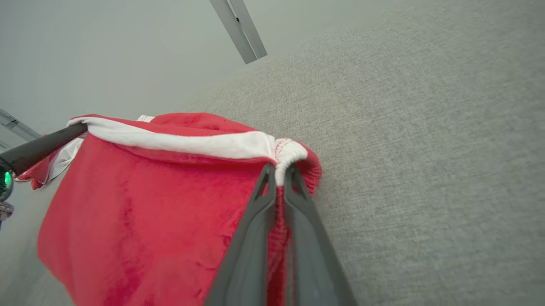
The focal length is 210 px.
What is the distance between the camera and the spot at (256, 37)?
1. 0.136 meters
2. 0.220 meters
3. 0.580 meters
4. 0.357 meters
3
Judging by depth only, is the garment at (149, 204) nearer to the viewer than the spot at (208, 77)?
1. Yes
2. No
1
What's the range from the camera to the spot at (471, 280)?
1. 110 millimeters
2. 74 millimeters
2
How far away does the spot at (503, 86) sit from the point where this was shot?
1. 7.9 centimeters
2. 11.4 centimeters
2
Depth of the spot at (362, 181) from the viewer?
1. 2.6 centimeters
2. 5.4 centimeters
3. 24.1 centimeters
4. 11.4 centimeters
4
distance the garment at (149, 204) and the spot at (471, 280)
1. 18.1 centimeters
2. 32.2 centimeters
1
